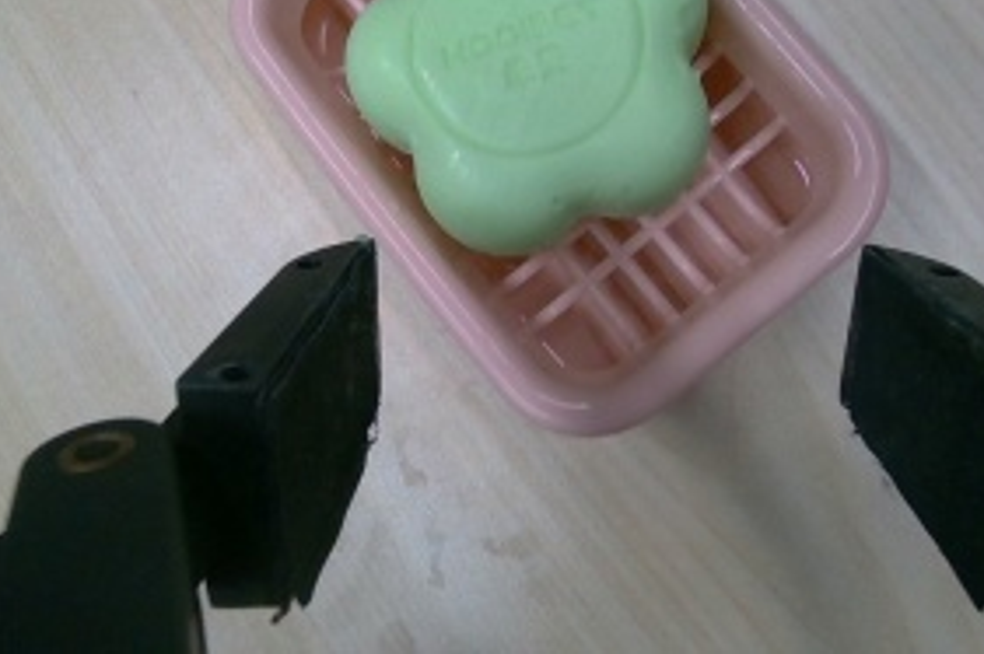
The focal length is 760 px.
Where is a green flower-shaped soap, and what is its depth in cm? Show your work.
Pixel: (520, 71)
Edges: (348, 66), (691, 66)
Size in the image = 691 - 348 = 343 px
Actual size: about 5.9 cm
Distance from the camera = focal length * actual size / size in the image = 760 * 5.9 / 343 = 13.1 cm
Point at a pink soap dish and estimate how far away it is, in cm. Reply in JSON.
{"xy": [597, 323], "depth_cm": 15.5}
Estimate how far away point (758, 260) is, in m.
0.14
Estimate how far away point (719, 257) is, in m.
0.15
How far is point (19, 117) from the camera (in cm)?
19.3
